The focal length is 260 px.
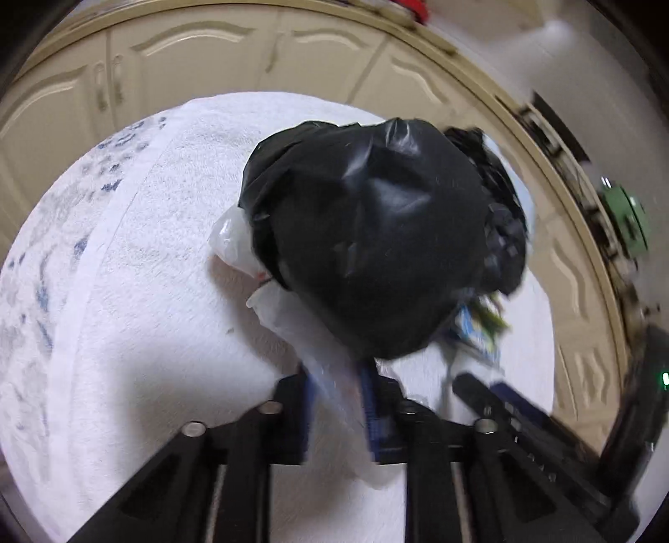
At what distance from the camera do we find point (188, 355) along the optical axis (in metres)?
0.147

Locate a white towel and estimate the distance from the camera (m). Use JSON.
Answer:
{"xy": [138, 334], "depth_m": 0.136}

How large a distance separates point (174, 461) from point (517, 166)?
0.784m

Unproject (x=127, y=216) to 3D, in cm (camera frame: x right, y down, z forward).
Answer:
(-16.4, -6.1, 15.1)

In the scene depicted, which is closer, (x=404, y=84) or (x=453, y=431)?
(x=453, y=431)

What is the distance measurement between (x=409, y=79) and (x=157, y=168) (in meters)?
0.783

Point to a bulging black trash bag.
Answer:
[368, 234]

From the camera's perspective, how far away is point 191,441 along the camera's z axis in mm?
60

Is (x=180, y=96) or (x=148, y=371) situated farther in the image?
(x=180, y=96)

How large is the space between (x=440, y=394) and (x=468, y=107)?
72.0cm

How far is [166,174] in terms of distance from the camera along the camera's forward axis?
173mm

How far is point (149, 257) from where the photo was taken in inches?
6.00

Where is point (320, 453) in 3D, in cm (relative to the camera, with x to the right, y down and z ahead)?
(-1.0, 11.1, 15.8)

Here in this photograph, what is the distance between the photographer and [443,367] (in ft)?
0.723

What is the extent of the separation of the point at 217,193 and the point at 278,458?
195 mm

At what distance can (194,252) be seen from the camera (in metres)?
0.167

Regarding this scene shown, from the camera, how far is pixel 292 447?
6.8 centimetres

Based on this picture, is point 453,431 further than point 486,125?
No

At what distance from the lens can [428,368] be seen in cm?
21.3
